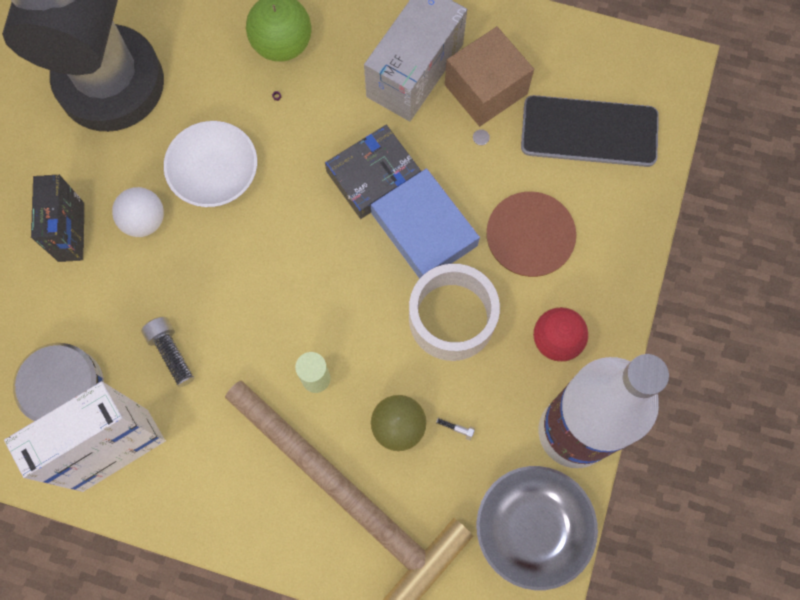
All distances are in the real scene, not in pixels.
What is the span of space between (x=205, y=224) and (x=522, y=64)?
39.1 centimetres

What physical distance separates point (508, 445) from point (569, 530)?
0.104 meters

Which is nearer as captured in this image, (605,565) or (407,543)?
(407,543)

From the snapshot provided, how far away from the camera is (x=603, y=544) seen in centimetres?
181.1

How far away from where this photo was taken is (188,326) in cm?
100.7

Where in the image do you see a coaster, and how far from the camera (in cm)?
(531, 234), 103.1 cm

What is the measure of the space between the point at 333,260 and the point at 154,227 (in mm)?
195

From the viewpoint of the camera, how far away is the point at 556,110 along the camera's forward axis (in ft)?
3.503

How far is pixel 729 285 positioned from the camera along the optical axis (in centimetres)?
195.5

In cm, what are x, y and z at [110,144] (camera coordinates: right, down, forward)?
(-32.9, -17.7, 106.6)

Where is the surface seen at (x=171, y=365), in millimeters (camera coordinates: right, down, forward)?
(-237, 68, 973)

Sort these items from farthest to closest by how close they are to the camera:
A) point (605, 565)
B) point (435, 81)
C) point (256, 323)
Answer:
1. point (605, 565)
2. point (435, 81)
3. point (256, 323)

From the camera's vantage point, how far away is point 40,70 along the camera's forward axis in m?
1.092

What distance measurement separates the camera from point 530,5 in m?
1.115

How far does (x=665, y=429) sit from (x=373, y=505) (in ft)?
3.580

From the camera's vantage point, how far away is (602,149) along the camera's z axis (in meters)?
1.054

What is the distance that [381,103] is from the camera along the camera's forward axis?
1.073m

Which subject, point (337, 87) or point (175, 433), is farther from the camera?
point (337, 87)
